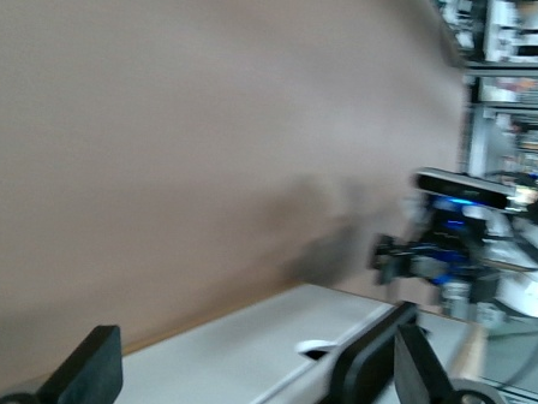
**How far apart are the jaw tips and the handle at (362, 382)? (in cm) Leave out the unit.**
14.9

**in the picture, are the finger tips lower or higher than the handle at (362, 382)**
higher

